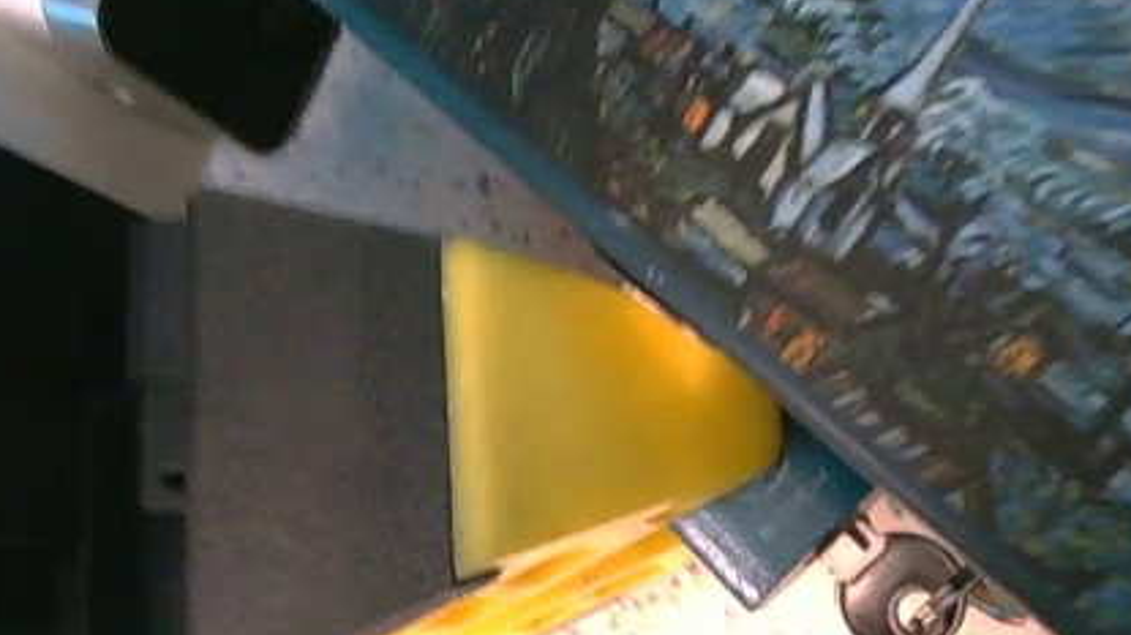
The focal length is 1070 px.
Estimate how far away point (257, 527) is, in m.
0.112
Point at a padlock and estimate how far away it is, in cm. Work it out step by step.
Pixel: (772, 527)
Opposite edges: (749, 483), (817, 558)
Size in pixels = √((817 − 749)² + (558 − 483)²) = 101 px
True size ≈ 1.1 cm
Depth = focal length × true size / size in pixels = 1070 × 1.1 / 101 = 11.7 cm
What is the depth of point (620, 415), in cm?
11.2
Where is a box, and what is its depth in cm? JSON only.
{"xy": [1031, 200], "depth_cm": 8.1}
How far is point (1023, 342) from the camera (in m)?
0.083
